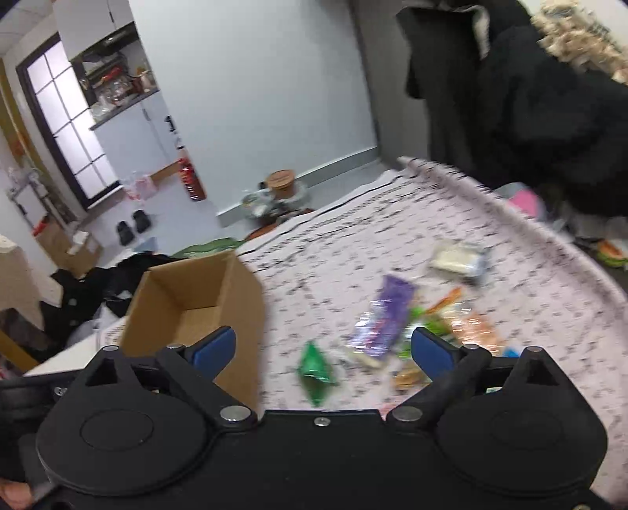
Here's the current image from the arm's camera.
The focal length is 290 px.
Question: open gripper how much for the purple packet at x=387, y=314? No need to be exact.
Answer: About 5 cm

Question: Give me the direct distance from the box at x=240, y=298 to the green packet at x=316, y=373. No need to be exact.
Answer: About 12 cm

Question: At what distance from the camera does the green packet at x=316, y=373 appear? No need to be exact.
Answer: About 27 cm

